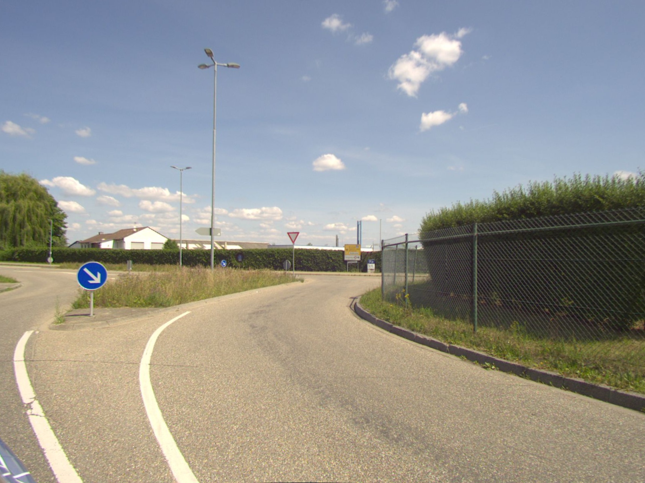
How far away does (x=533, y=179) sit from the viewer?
808 centimetres

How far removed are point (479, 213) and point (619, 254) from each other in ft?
10.4

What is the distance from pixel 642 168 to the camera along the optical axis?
628cm

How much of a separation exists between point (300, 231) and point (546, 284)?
730 inches

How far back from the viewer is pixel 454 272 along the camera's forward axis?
11.5m

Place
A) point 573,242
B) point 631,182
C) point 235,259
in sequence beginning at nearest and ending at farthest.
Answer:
point 631,182
point 573,242
point 235,259

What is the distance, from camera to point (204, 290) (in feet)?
44.2

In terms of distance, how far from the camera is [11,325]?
8183mm

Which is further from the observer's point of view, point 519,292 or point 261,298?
point 261,298

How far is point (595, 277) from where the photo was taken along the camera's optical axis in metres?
7.35

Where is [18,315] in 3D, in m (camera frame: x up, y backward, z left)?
(-1.85, -10.03, 7.80)

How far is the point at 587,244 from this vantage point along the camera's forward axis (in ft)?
24.2

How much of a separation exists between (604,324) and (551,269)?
1257mm

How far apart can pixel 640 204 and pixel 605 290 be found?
1564 mm

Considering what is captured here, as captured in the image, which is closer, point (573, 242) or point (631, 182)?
point (631, 182)

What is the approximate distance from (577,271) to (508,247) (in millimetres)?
1428

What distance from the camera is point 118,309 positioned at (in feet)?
33.7

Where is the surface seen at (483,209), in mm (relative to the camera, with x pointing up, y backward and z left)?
(751, -9843, -3878)

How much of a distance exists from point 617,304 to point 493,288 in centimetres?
288

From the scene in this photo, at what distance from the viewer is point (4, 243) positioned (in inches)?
2721

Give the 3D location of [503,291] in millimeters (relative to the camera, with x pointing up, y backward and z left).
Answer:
(-1118, -9371, -4131)

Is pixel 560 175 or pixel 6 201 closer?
pixel 560 175

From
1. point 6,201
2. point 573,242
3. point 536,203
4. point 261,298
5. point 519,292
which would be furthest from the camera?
point 6,201
